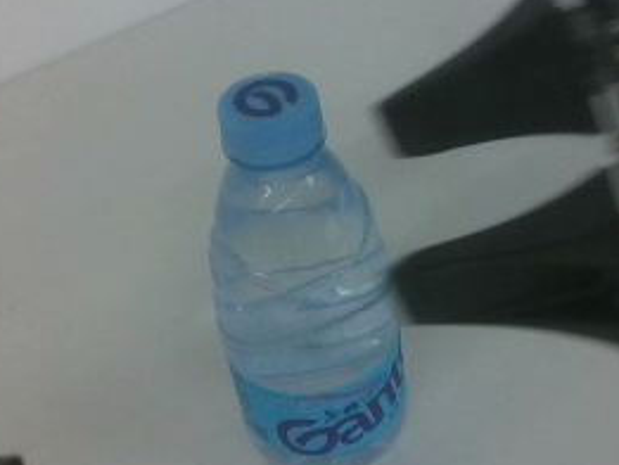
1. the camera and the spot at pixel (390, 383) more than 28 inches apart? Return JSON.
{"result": false}
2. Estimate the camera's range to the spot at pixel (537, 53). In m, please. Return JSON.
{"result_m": 0.337}
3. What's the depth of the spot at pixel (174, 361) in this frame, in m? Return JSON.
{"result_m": 0.477}
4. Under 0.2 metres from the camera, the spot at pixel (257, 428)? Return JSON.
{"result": false}
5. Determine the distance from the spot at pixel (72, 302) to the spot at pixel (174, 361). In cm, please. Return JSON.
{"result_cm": 7.1}
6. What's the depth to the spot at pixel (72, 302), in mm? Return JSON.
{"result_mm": 516}
